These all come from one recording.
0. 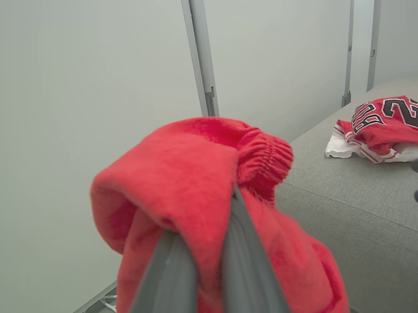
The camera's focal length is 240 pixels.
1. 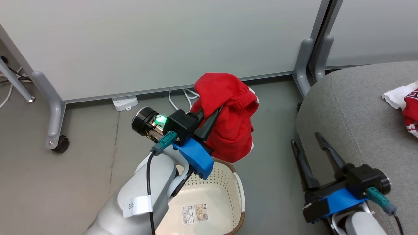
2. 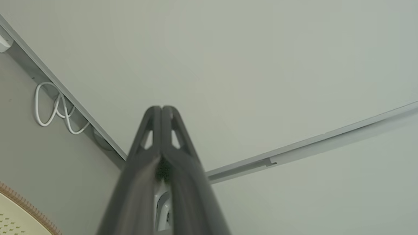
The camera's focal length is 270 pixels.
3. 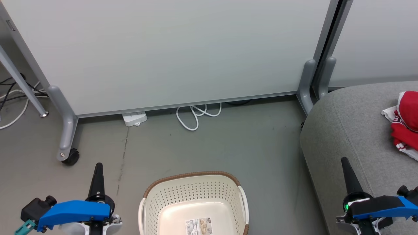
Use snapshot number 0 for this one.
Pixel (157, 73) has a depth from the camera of 604 millimetres.
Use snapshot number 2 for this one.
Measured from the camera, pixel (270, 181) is 982 millimetres away.
